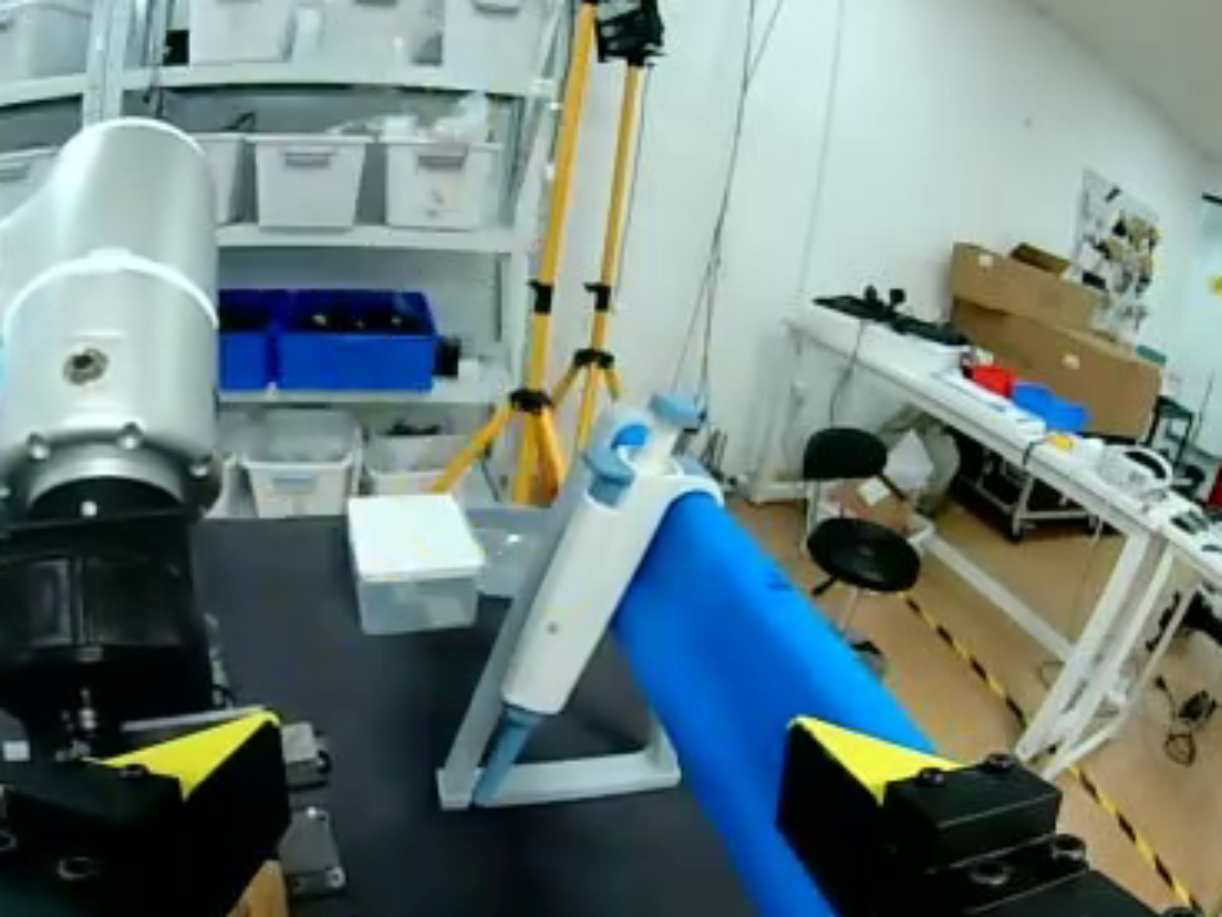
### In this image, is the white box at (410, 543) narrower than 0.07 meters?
no

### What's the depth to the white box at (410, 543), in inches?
23.2 inches

